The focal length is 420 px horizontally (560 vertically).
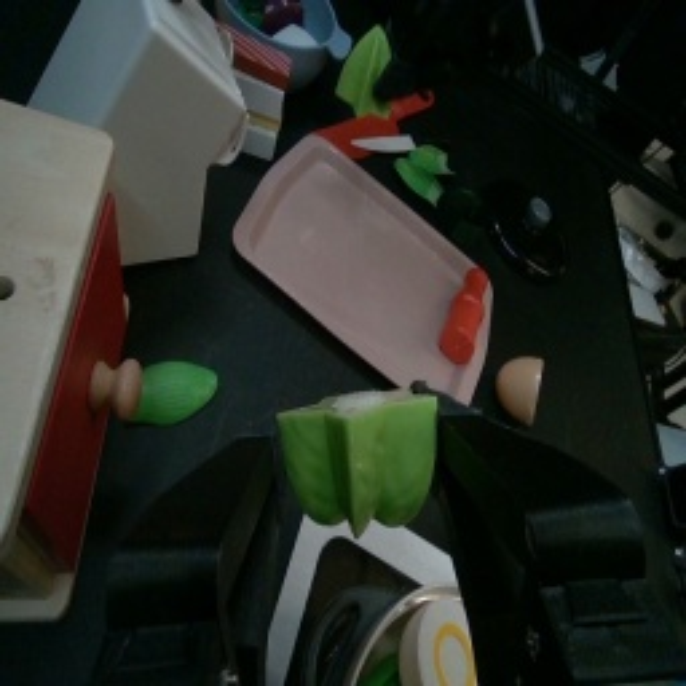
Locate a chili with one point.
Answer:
(464,314)

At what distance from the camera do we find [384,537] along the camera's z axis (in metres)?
0.246

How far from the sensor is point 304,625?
0.716ft

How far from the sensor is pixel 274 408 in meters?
0.269

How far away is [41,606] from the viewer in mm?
184

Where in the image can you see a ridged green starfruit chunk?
(357,451)
